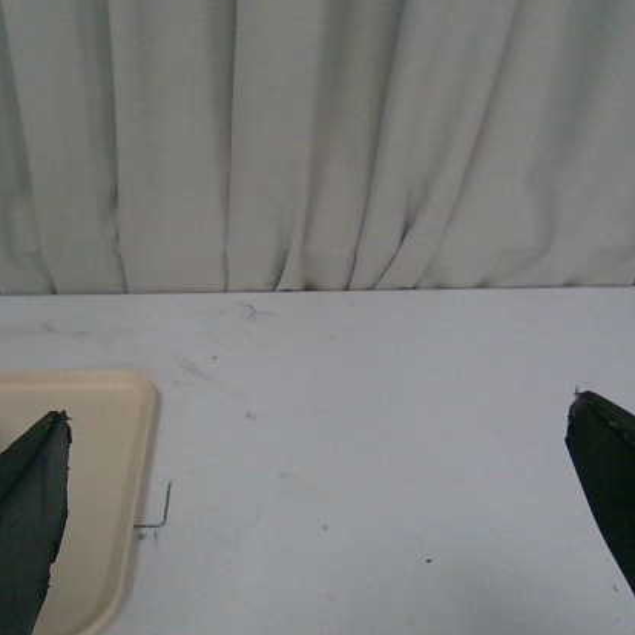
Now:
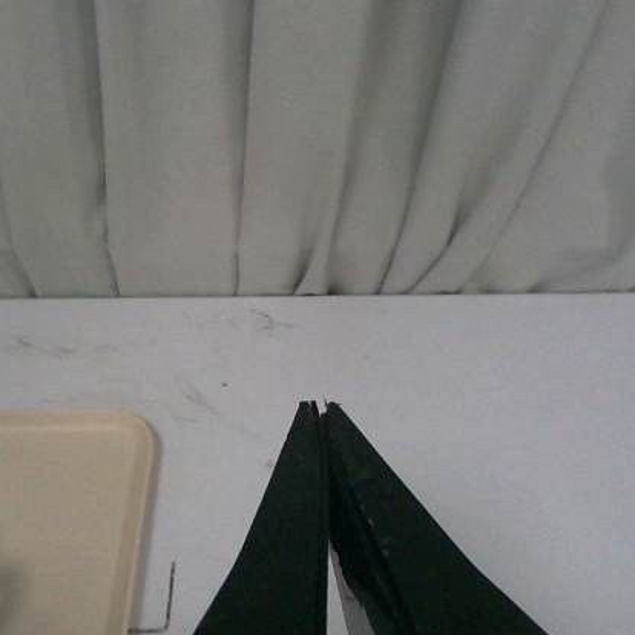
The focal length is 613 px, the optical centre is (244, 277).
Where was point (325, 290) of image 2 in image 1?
[301, 287]
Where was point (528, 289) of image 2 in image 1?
[474, 285]
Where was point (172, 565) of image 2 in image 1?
[169, 483]
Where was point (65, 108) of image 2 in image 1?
[86, 132]
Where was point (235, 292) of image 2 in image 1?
[225, 288]
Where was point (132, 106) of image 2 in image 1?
[140, 131]
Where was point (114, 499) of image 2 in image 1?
[123, 438]
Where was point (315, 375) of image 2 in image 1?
[289, 350]
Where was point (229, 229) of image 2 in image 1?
[218, 232]
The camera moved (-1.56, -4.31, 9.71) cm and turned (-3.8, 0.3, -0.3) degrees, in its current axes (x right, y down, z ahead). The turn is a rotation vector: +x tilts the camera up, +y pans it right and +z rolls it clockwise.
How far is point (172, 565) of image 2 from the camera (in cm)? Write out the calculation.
Same point in image 1: (169, 483)
Lens distortion: small
Without the rotation = (169, 483) rotated by (3.8, -0.3, 0.3) degrees = (166, 438)
Shift in y = 438 - 565 = -127 px
Pixels from centre = 438 - 277 = 161 px
Depth = (focal length × move down - pixels from centre × move ahead) / shift = (613 × (-4.31) - 161 × 9.71) / (-127) = (-2642.03 - 1563.31) / (-127) = -4205.34 / (-127) = 33.1 cm
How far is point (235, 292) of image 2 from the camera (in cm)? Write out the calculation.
Same point in image 1: (225, 288)
Lens distortion: small
Without the rotation = (225, 288) rotated by (3.8, -0.3, 0.3) degrees = (222, 247)
Shift in y = 247 - 292 = -45 px
Pixels from centre = 247 - 277 = -30 px
Depth = (focal length × move down - pixels from centre × move ahead) / shift = (613 × (-4.31) - (-30) × 9.71) / (-45) = (-2642.03 - (-291.3)) / (-45) = -2350.73 / (-45) = 52.2 cm
